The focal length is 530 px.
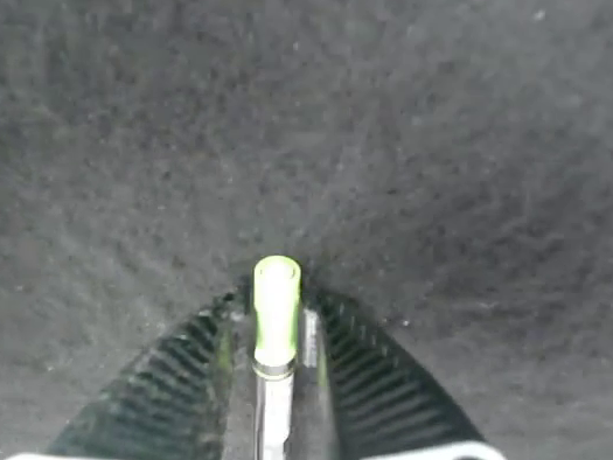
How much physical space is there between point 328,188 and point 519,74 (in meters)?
0.036

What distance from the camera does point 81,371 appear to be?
0.494ft

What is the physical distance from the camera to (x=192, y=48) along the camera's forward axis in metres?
0.086

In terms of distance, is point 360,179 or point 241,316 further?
point 241,316

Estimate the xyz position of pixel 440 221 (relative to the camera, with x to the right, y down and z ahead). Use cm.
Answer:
(2.4, -0.2, 9.7)

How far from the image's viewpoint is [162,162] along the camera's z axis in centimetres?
10.1

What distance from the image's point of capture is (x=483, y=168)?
3.51 inches

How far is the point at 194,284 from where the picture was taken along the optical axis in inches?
4.73

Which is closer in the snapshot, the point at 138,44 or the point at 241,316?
the point at 138,44

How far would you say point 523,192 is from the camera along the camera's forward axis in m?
0.090

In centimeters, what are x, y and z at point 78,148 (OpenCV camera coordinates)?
(-4.4, -1.6, 10.3)

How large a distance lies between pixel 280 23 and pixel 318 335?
2.43 inches

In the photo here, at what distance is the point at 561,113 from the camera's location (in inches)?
3.19

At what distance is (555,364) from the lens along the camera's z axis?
4.45 inches

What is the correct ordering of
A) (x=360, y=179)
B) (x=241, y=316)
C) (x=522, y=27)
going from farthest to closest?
(x=241, y=316), (x=360, y=179), (x=522, y=27)

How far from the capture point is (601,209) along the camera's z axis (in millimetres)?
89

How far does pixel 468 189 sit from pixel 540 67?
0.023 m

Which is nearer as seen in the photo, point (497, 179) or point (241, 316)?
point (497, 179)

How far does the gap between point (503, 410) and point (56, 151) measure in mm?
113

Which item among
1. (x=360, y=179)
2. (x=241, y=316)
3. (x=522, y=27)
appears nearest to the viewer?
(x=522, y=27)

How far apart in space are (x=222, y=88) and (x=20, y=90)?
3.9 centimetres

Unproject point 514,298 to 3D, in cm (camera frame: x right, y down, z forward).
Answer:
(4.1, 1.3, 10.5)
